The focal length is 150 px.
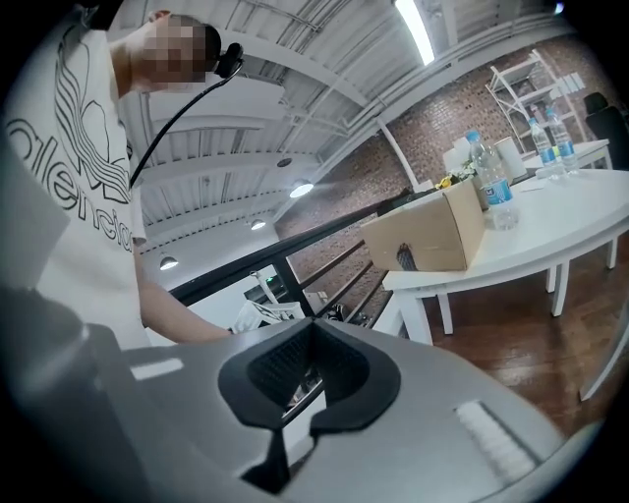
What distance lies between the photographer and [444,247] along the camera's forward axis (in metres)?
0.382

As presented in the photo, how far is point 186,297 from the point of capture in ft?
1.200

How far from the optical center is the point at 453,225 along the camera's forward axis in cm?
32.9

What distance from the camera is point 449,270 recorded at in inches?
15.45

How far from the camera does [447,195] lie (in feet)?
1.055

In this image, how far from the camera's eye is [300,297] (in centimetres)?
63.0

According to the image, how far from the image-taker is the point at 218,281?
443mm

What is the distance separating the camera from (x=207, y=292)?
1.377 ft

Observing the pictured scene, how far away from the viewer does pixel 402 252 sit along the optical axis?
55.7cm
